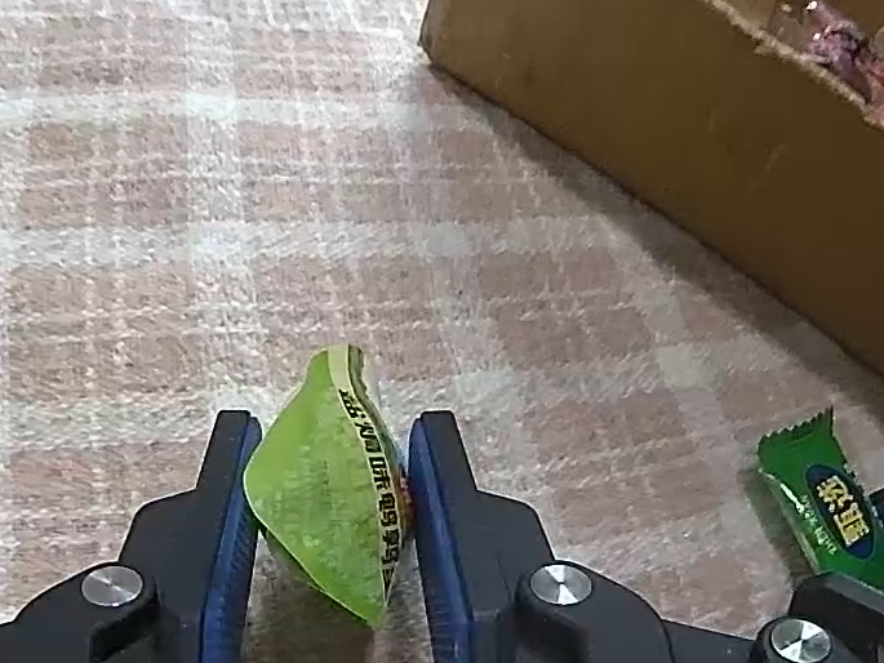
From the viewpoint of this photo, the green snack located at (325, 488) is 3.8in away.
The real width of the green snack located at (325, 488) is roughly 0.8in.
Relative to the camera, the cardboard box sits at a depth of 6.5in.
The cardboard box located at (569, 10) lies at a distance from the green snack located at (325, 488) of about 4.7in.
